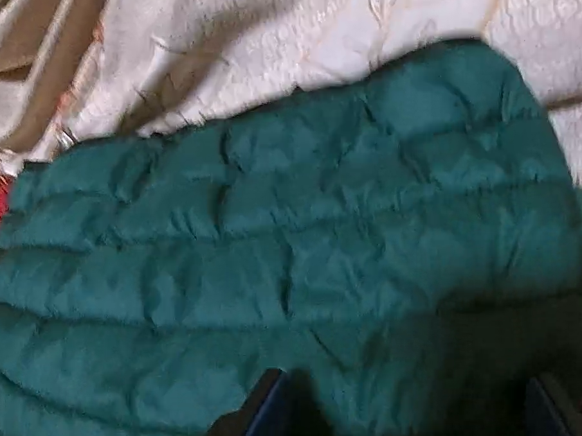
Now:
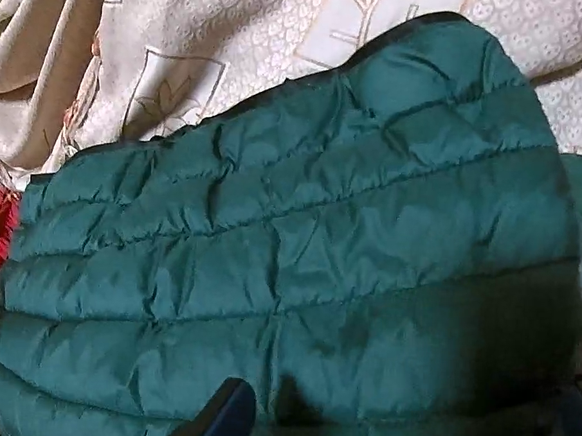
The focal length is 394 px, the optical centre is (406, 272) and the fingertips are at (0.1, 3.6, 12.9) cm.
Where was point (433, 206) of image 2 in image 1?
[452, 233]
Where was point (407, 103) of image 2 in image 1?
[425, 124]
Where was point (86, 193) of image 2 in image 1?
[82, 185]
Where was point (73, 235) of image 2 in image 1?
[67, 229]
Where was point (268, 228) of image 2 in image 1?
[281, 241]
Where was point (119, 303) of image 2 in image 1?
[117, 306]
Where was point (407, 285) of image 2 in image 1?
[426, 310]
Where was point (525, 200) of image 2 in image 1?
[541, 232]
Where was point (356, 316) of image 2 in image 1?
[374, 337]
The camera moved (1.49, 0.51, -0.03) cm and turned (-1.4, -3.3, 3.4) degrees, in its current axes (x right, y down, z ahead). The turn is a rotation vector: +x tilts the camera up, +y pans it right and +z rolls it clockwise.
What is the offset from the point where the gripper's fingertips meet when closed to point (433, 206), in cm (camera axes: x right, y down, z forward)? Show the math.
Same point in image 1: (452, 233)
Lens distortion: small
With the camera's turn undone = (452, 233) rotated by (1.4, 3.3, -3.4) degrees = (473, 220)
Disparity in x = 473 - 433 = 40 px
Pixels from centre = 473 - 406 = 67 px
Depth = (focal length × move right - pixels from centre × move ahead) / disparity = (394 × 1.49 - 67 × (-0.03)) / 40 = (587.06 - (-2.01)) / 40 = 589.07 / 40 = 14.7 cm
Right of the camera = (x - centre x) × depth / focal length = (433 - 406) × 14.7 / 394 = 1.0 cm
Down from the camera = (y - centre y) × depth / focal length = (206 - 272) × 14.7 / 394 = -2.5 cm
Offset = (right, down, depth) - fingertips = (1.0, -2.5, 14.7) - (0.1, 3.6, 12.9) = (0.9, -6.1, 1.8) cm
Between the fingers? no
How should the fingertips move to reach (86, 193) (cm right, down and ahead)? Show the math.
Same point in image 1: (82, 185)
Lens distortion: too large to triangulate
Depth by eye ≈ 19.4 cm
Right of the camera ≈ -21.2 cm
Down from the camera ≈ -5.3 cm
Offset = (right, down, depth) - fingertips = (-21.2, -5.3, 19.4) - (0.1, 3.6, 12.9) = (-21.3, -8.9, 6.5) cm
Between the fingers? no
